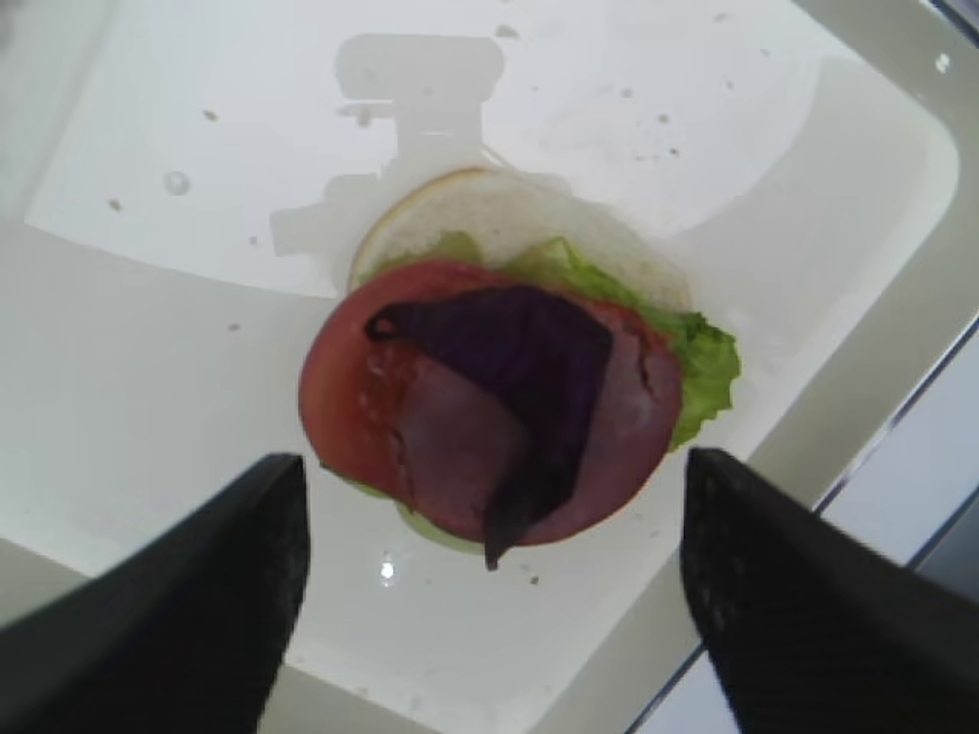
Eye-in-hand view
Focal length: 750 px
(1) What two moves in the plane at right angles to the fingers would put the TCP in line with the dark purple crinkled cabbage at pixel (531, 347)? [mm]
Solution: 7 mm right, 13 mm up
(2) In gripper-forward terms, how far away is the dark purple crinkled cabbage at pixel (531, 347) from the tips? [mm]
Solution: approximately 36 mm
